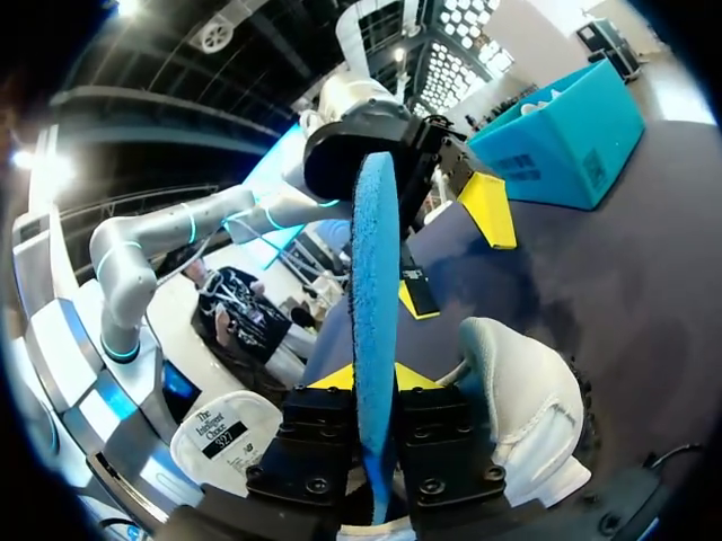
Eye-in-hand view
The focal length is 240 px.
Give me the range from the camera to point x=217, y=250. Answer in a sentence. Point x=217, y=250 lies at roughly 366.4cm from the camera.
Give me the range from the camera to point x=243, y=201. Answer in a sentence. Point x=243, y=201 lies at roughly 53.2cm from the camera.
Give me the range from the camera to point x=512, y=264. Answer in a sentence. Point x=512, y=264 lies at roughly 27.8cm from the camera.
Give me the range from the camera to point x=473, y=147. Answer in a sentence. Point x=473, y=147 lies at roughly 37.9cm from the camera.
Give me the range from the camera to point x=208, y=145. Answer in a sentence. Point x=208, y=145 lies at roughly 362.9cm from the camera.
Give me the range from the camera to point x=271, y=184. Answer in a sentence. Point x=271, y=184 lies at roughly 157.4cm from the camera.
